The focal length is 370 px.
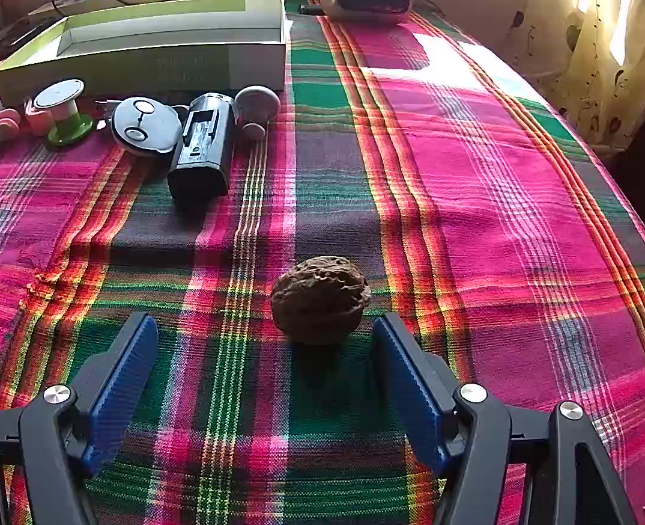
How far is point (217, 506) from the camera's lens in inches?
3.46

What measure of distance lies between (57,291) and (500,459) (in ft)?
0.513

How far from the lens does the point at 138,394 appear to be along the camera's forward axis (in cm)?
9.1

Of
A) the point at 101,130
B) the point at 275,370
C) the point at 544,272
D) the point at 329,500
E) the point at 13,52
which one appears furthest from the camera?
the point at 13,52

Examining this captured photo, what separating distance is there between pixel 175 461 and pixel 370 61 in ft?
1.055

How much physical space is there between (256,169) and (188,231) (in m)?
0.052

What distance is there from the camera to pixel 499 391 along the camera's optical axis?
0.121 meters

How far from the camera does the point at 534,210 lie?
186 millimetres

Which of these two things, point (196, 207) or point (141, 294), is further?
point (196, 207)

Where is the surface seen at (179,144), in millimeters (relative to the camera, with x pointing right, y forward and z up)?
(-68, 160, 56)

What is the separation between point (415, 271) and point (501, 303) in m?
0.041

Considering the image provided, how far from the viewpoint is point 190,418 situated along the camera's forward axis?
10.3 centimetres

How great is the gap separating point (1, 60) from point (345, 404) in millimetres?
529

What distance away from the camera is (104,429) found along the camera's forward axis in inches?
2.59

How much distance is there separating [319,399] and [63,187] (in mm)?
164

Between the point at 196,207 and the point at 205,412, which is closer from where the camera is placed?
the point at 205,412

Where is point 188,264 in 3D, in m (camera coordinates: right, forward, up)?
(-0.053, 0.140, -0.001)

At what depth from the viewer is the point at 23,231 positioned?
0.134 metres

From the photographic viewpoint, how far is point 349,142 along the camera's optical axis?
0.203 m

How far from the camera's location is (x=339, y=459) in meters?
0.102

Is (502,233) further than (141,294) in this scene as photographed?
Yes

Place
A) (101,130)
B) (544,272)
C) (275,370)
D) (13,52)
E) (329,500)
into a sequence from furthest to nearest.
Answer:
(13,52), (101,130), (544,272), (275,370), (329,500)

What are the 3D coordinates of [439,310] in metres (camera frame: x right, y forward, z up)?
(0.047, 0.140, -0.019)
